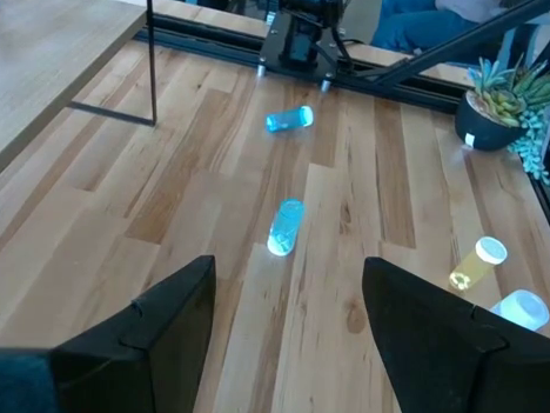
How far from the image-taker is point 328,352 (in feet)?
1.069

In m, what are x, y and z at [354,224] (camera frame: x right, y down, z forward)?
(0.089, 0.020, 0.432)

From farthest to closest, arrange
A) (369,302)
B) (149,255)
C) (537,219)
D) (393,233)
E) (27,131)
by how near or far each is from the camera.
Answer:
(537,219)
(393,233)
(149,255)
(27,131)
(369,302)

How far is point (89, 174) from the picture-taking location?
1.349 ft

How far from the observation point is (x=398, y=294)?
0.086 m

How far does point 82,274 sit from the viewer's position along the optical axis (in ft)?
1.083

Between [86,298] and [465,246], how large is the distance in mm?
398

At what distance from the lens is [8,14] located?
0.327 metres

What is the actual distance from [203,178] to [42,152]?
0.603ft

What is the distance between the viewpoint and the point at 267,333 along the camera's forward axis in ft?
1.073

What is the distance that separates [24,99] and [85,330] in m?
0.180

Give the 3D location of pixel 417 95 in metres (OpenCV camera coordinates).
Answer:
(0.229, -0.178, 0.619)

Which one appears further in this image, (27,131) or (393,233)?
(393,233)

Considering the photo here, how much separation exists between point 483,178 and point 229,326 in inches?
16.12

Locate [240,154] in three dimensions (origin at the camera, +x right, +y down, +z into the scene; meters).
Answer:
(-0.044, -0.064, 0.476)

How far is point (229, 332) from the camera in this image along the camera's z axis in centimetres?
32.1

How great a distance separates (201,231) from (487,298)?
301 mm

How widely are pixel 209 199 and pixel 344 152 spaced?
7.98 inches

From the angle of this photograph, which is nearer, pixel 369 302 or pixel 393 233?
pixel 369 302

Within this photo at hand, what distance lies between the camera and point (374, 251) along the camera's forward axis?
411mm

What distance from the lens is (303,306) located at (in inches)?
13.80

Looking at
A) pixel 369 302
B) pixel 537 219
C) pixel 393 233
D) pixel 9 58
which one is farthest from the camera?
pixel 537 219

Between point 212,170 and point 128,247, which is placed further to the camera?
point 212,170
